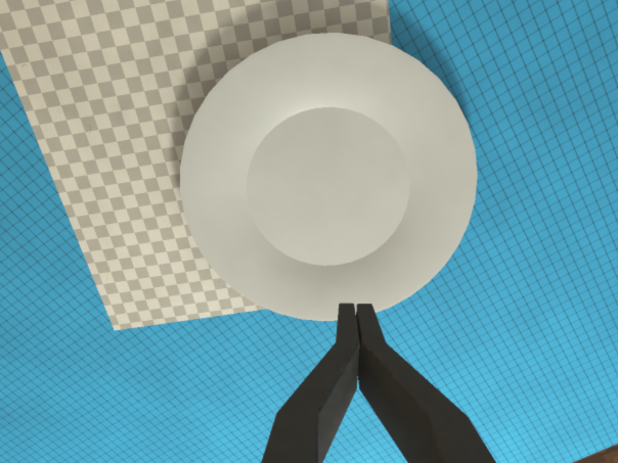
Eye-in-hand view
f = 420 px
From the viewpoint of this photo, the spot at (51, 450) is 41.3 centimeters away.
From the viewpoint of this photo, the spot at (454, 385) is 38.2 centimeters away.
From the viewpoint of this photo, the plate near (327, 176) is 30.5 centimeters away.
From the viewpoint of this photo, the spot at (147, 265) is 33.7 centimeters away.
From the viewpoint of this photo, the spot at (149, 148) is 30.2 centimeters away.
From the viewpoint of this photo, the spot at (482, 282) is 34.2 centimeters away.
